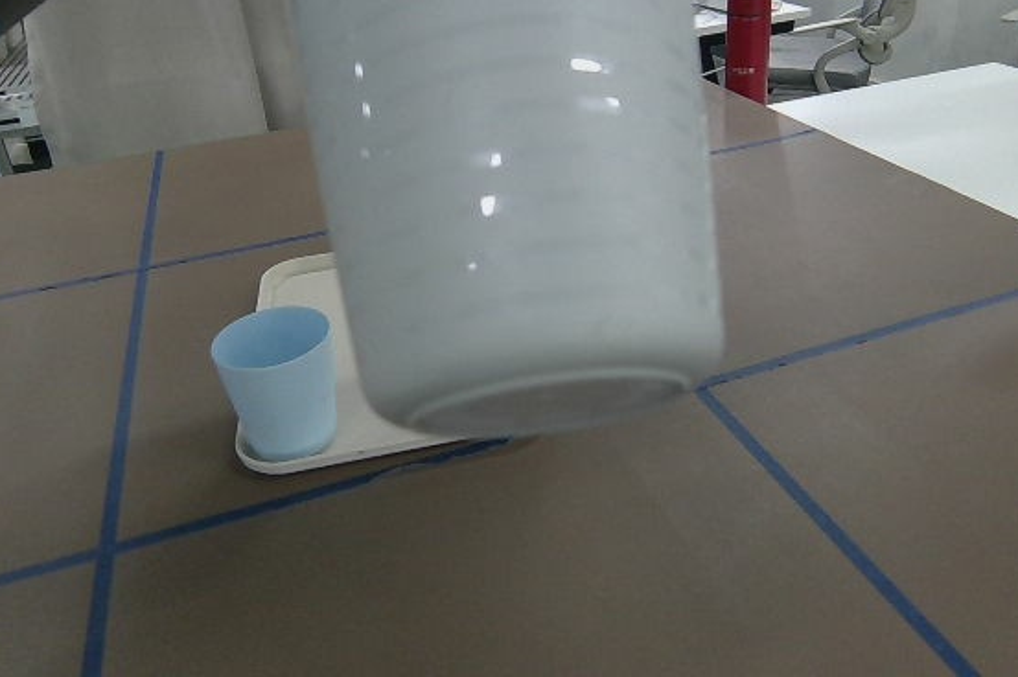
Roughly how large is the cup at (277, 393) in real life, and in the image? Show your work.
True size: about 10.0 cm
Edge pixels: (267, 310), (286, 458)
Size in pixels = sqrt((286 - 267)^2 + (458 - 310)^2) = 149 px
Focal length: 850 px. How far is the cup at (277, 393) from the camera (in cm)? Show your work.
Depth = focal length * true size / size in pixels = 850 * 10.0 / 149 = 57.0 cm
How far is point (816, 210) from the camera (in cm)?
85.7
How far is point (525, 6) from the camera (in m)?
0.152
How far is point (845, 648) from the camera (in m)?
0.412
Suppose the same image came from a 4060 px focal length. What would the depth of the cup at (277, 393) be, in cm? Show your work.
Depth = focal length * true size / size in pixels = 4060 * 10.0 / 149 = 272.5 cm
